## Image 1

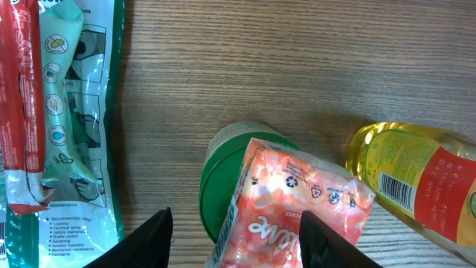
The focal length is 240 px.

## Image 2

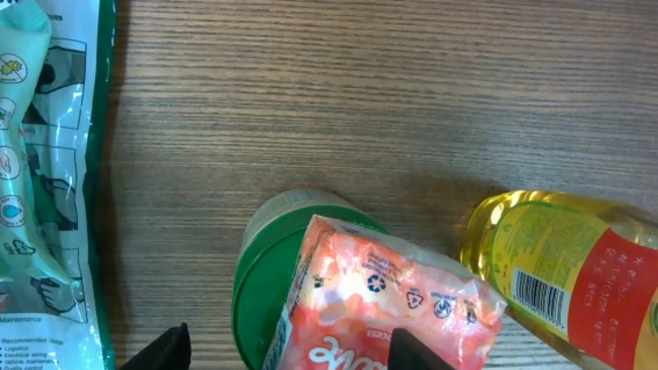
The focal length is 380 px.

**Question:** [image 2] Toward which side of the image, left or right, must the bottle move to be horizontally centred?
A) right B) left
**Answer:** B

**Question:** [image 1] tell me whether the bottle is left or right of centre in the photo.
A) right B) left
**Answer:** A

